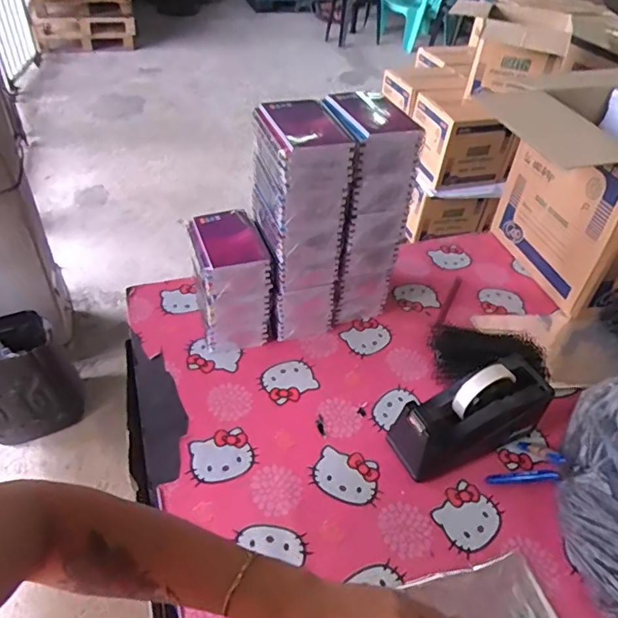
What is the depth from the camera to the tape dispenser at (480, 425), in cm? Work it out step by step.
Edges: (394, 454), (546, 381)
Physical span parallel to the image plane ≈ 22.1 cm
Span in pixels = √((546 - 394)² + (454 - 381)²) = 169 px
Focal length ≈ 520 px
Depth = focal length · physical span / span in pixels = 520 · 22.1 / 169 = 68.0 cm
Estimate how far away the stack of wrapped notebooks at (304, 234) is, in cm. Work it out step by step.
Edges: (304, 99), (301, 338)
Physical span parallel to the image plane ≈ 35.3 cm
Span in pixels = √((304 - 301)² + (338 - 99)²) = 239 px
Depth = focal length · physical span / span in pixels = 520 · 35.3 / 239 = 76.8 cm
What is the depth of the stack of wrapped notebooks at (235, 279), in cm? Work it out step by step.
Edges: (223, 211), (245, 348)
Physical span parallel to the image plane ≈ 21.0 cm
Span in pixels = √((245 - 223)² + (348 - 211)²) = 139 px
Depth = focal length · physical span / span in pixels = 520 · 21.0 / 139 = 78.6 cm
